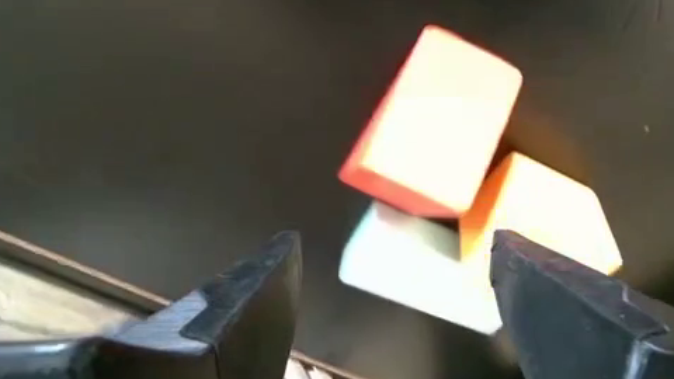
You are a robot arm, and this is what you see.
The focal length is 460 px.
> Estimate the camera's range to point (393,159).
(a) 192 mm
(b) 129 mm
(b)
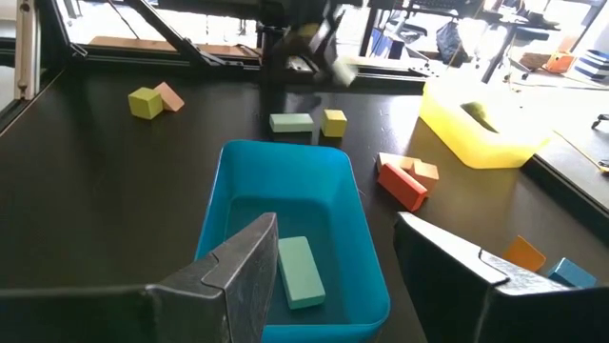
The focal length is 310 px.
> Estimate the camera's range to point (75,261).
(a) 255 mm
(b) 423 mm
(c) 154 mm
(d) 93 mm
(a)
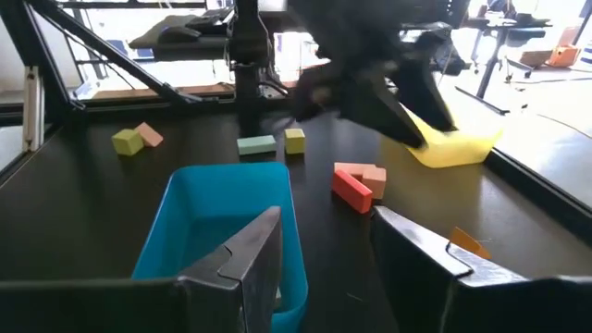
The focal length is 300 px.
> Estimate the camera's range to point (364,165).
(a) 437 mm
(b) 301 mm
(a)
